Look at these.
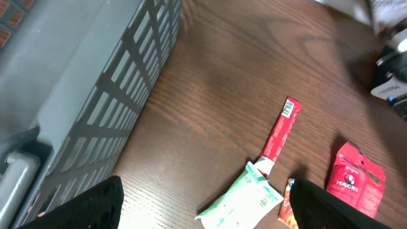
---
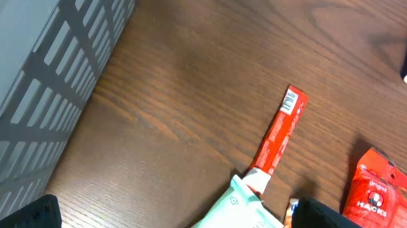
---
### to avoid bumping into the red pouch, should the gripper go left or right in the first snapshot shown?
Left

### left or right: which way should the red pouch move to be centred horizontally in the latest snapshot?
Left

